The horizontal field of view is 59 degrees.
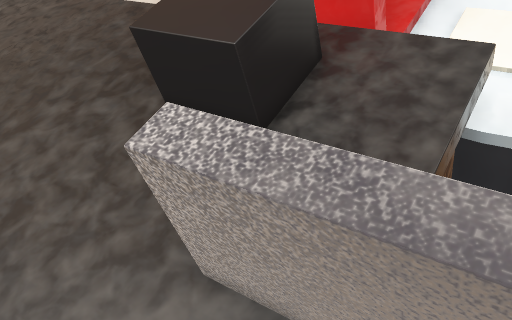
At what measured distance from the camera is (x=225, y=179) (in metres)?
0.33

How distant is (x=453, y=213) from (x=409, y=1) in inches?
41.82

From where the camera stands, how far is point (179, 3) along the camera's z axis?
26.93 inches

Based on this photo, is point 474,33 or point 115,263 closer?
point 115,263

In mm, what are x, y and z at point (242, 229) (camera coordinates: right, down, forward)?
(-11, 57, 370)

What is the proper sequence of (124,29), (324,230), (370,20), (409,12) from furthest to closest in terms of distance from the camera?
(409,12) > (124,29) > (370,20) > (324,230)

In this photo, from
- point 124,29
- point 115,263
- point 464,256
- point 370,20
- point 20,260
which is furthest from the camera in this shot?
point 124,29

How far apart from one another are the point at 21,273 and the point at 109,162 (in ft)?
0.67

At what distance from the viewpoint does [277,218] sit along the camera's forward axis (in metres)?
0.32

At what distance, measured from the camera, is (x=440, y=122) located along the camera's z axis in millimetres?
615

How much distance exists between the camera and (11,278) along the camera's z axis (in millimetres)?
601

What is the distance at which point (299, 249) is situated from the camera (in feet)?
1.10

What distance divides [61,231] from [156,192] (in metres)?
0.29

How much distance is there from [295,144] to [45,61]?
866 mm

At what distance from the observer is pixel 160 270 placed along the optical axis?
555 mm

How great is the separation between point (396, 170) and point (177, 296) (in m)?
0.33

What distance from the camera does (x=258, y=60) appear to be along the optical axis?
0.62 meters

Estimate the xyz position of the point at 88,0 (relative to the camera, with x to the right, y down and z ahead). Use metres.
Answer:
(-0.443, -0.422, 1.195)

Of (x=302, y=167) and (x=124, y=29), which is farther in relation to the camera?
(x=124, y=29)

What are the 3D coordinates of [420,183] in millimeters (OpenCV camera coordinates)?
(104, 15, 286)

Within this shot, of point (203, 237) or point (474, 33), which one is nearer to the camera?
point (203, 237)

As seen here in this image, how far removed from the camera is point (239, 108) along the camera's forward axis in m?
0.67

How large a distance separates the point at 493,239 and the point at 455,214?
24 mm
